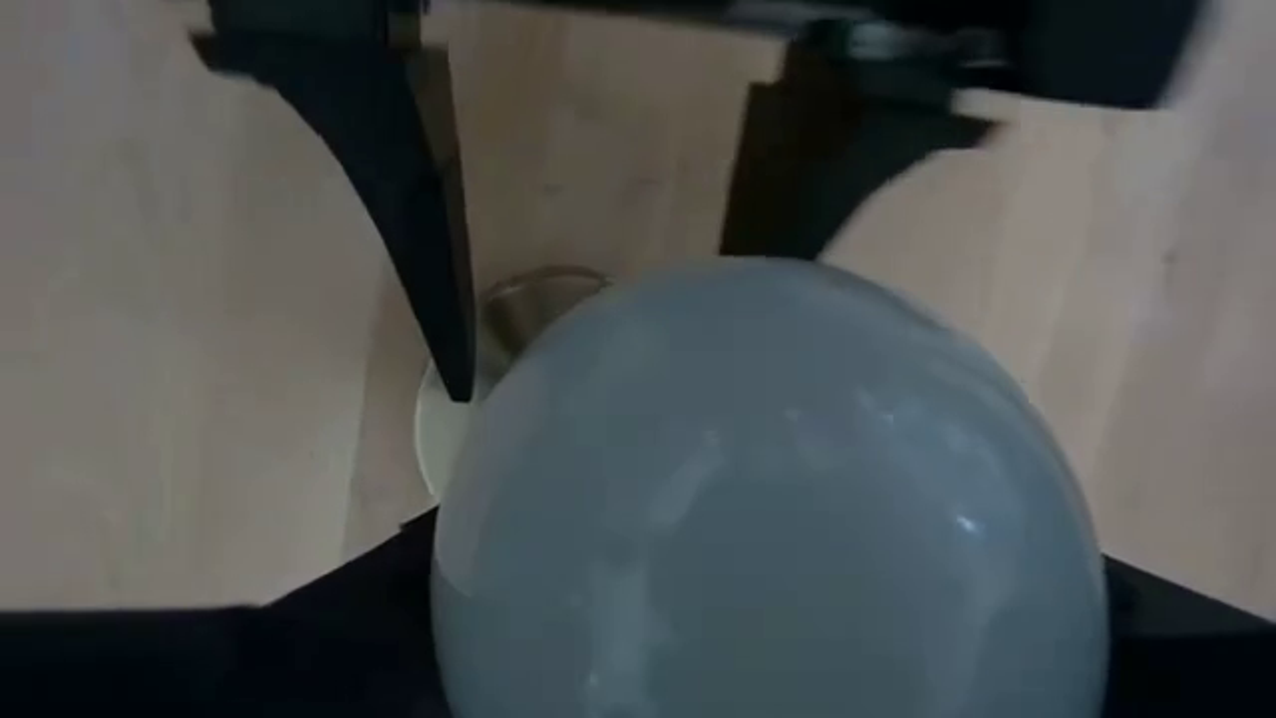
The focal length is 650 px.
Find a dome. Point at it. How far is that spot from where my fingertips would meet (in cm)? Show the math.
Where the fingertips would meet: pixel (707, 473), depth ≈ 10.9 cm
Dome: pixel (768, 497), depth ≈ 5.6 cm
Forward = object depth - fingertip depth = 5.6 - 10.9 = -5.3 cm
Right of the fingertips ≈ 0.0 cm
Down from the fingertips ≈ -0.7 cm
Total distance = √(forward² + right² + down²) = √((-5.3)² + 0.0² + (-0.7)²) = 5.3 cm
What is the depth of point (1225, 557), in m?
0.321
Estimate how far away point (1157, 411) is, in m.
0.290
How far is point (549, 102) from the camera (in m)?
0.201
